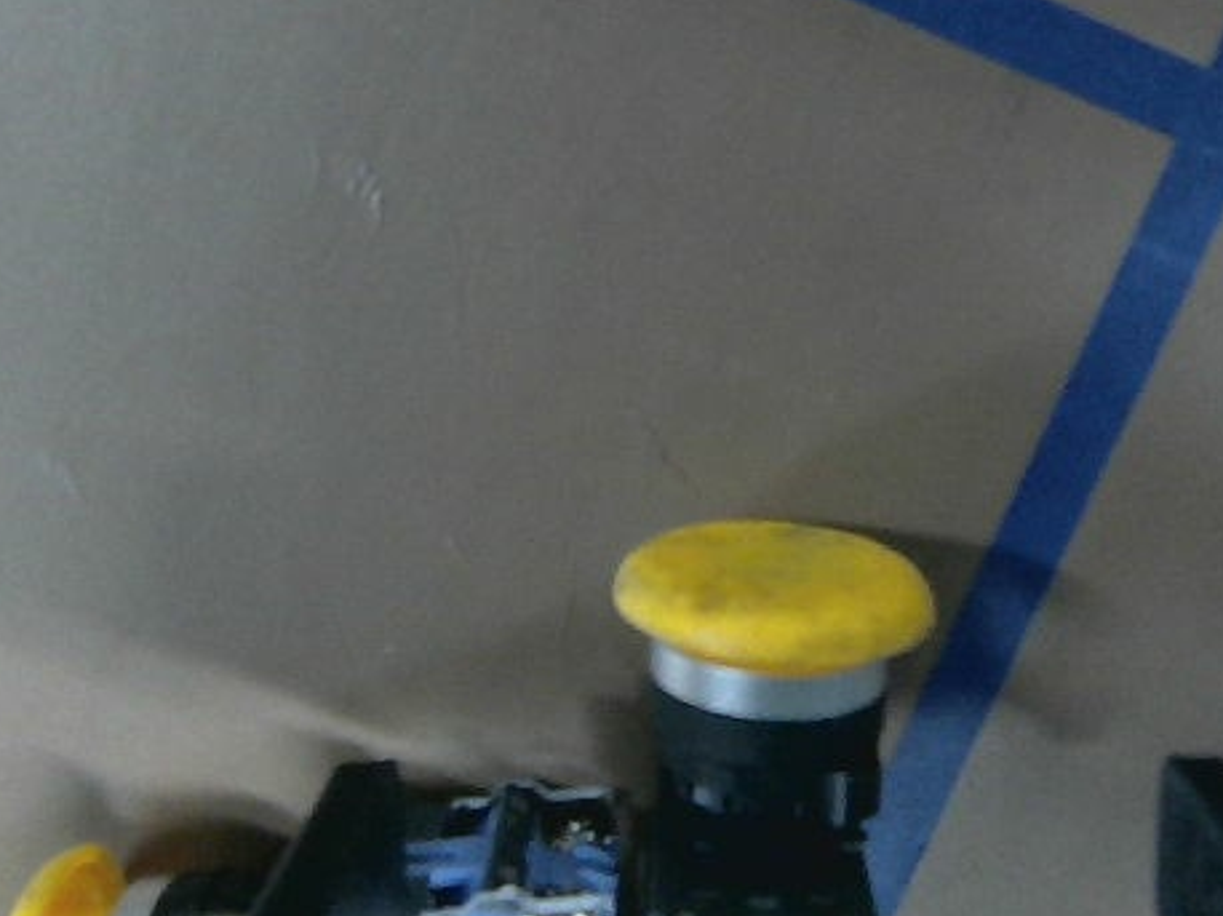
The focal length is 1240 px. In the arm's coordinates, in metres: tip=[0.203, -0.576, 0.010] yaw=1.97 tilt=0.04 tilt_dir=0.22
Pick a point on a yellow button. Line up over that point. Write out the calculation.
Yellow button: at (770, 596)
Where the gripper would land: (786, 777)
Gap right in the picture ≈ -0.003 m
Gap up in the picture ≈ 0.032 m
Picture right, in the arm's axes = (cos(yaw), sin(yaw)) = (cos(1.97), sin(1.97)) = (-0.389, 0.921)
Picture up, in the arm's axes = (-sin(yaw), cos(yaw)) = (-0.921, -0.389)
Move = gap right × picture right + gap up × picture up = -0.003 × (-0.389, 0.921) + 0.032 × (-0.921, -0.389) = (-0.028, -0.015) m
Target = tip + move = (0.203, -0.576) + (-0.028, -0.015) = (0.175, -0.591) m
Length of the move = √((-0.028)² + (-0.015)²) = 0.032 m
Lined up before the move (within 0.02 m)? 0.032 ≥ 0.02, so no
